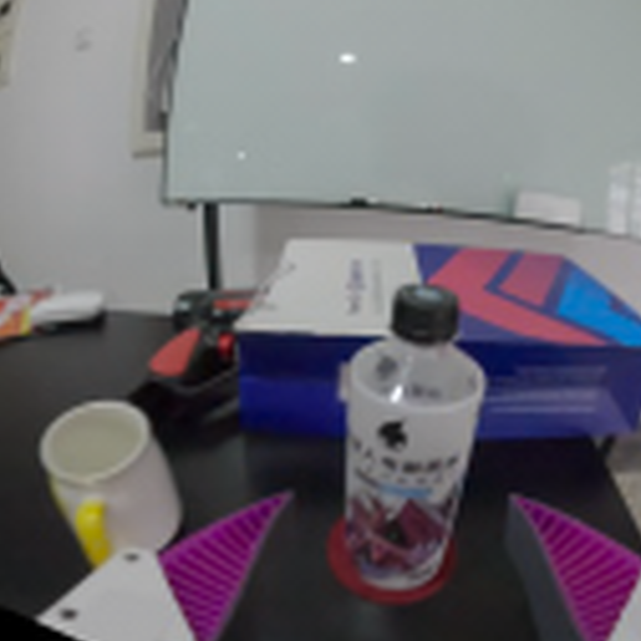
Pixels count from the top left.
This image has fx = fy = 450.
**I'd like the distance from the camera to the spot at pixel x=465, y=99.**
72.5 cm

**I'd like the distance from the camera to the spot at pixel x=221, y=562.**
11.0 cm

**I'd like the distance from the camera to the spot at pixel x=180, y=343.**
45.2 cm

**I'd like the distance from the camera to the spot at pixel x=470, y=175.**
76.9 cm

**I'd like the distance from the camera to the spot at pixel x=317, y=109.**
77.5 cm

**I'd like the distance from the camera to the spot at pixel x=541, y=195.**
72.1 cm

